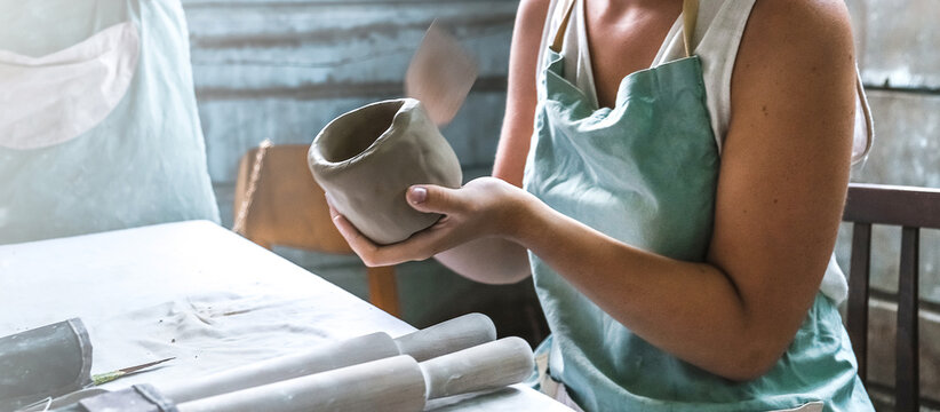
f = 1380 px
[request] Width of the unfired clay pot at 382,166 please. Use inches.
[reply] Roughly 4.5 inches
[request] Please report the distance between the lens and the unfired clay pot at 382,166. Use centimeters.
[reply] Roughly 116.1 centimeters
